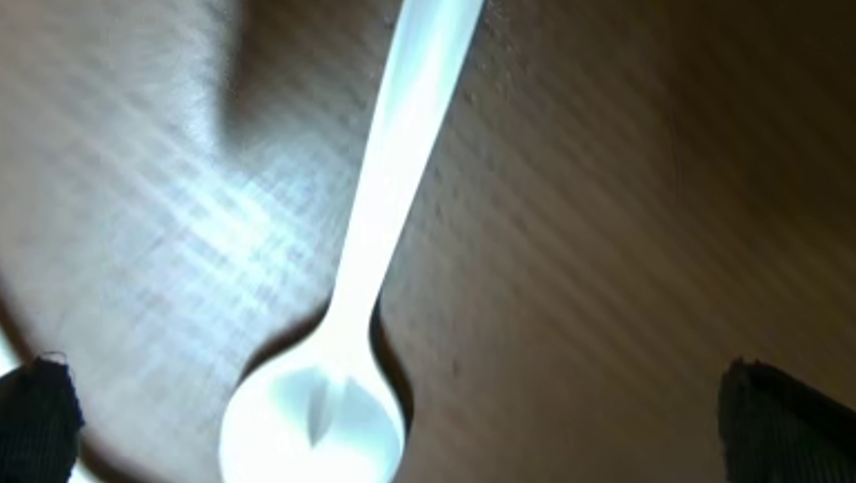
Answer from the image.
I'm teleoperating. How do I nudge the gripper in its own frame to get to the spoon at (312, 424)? 1.5cm left / 4.5cm down / 3.8cm forward
